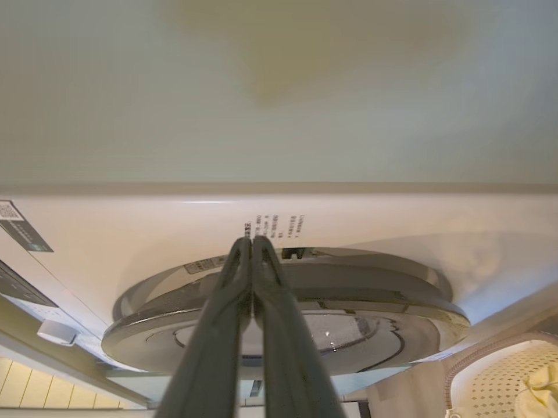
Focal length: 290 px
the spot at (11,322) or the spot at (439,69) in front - the spot at (439,69)
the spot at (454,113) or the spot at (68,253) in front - the spot at (454,113)
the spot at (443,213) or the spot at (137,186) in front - the spot at (137,186)
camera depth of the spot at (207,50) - 126 millimeters
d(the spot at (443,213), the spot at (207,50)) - 197 millimeters
